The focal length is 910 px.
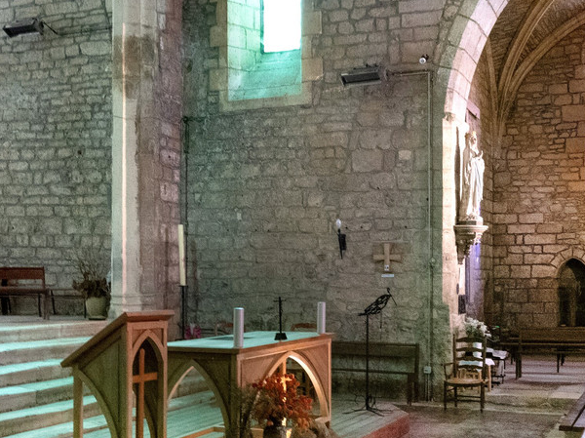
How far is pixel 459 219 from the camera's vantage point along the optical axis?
927 cm

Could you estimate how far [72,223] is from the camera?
1028cm

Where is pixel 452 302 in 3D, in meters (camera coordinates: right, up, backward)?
(1.59, -0.83, -9.17)

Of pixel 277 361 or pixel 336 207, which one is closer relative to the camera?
pixel 277 361

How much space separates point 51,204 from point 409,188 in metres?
4.17

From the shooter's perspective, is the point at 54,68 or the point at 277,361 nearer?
the point at 277,361

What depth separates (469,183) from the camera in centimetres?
928

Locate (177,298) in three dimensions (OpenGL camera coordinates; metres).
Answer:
(-1.23, -0.86, -9.75)

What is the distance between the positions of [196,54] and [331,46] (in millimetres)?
1591

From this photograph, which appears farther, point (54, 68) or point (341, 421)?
point (54, 68)

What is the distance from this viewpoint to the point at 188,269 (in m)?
10.1

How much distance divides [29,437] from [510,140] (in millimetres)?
11074

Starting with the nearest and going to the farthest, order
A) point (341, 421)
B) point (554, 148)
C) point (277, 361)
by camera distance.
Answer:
1. point (277, 361)
2. point (341, 421)
3. point (554, 148)

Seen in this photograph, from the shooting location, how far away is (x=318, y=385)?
21.5 feet

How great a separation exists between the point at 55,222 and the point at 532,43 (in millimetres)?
8604

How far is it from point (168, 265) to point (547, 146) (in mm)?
7949

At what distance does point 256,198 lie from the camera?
9736mm

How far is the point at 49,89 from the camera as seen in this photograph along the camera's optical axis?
34.1 feet

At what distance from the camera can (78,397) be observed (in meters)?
4.70

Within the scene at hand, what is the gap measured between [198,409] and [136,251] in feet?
6.57

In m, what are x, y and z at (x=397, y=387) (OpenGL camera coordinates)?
(1.03, -1.65, -9.07)

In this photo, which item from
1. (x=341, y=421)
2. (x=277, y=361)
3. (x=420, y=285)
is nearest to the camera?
(x=277, y=361)

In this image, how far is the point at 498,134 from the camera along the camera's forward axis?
15.2 m
